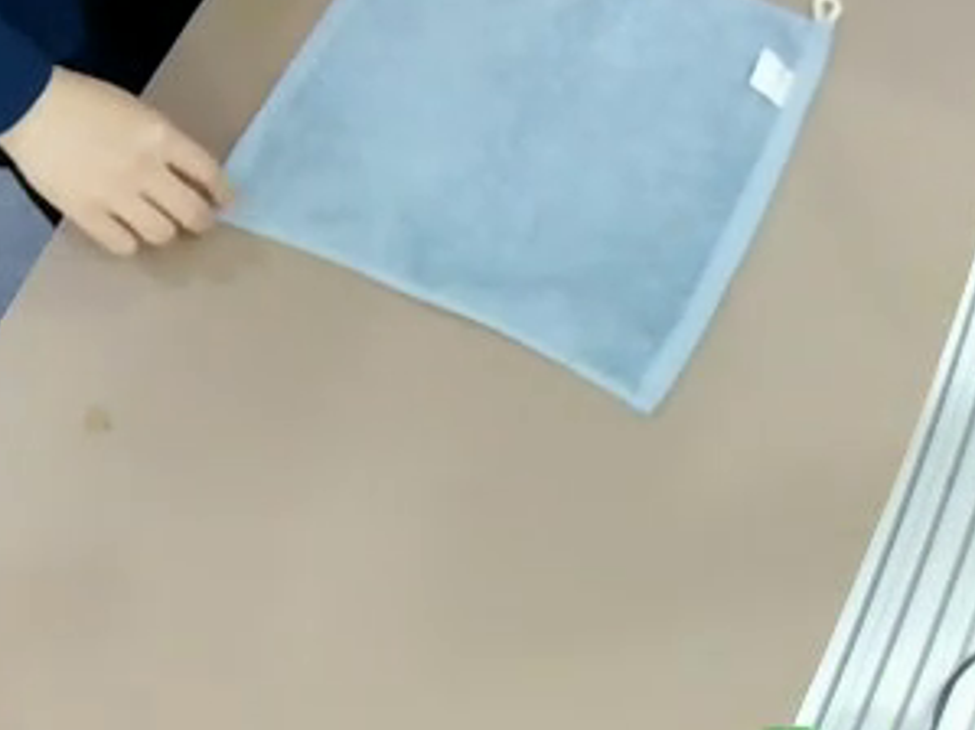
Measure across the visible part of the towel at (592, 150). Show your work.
Physical size ≈ 35.4 cm
Endpoints: (316, 22), (757, 226)
Size in pixels = √((757 - 316)² + (226 - 22)²) = 486 px
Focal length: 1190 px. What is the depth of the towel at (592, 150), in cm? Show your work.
Depth = focal length · physical size / size in pixels = 1190 · 35.4 / 486 = 86.7 cm
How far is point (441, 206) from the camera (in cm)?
80.2
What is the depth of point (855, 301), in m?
0.78
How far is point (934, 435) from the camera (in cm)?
89.6
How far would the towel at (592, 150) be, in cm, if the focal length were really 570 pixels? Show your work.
Depth = focal length · physical size / size in pixels = 570 · 35.4 / 486 = 41.5 cm
